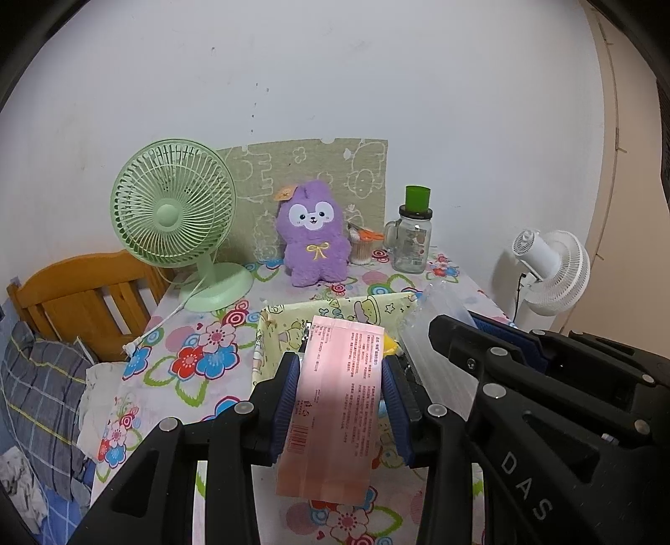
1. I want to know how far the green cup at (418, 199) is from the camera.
Looks like 0.476 meters.
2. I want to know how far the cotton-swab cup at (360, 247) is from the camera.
Looks like 0.571 meters.
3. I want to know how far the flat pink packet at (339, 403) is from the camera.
Looks like 0.108 meters.
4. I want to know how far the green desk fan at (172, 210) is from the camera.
Looks like 0.303 meters.
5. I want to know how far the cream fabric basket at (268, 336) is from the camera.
Looks like 0.291 meters.
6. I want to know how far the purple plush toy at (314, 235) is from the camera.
Looks like 0.494 meters.
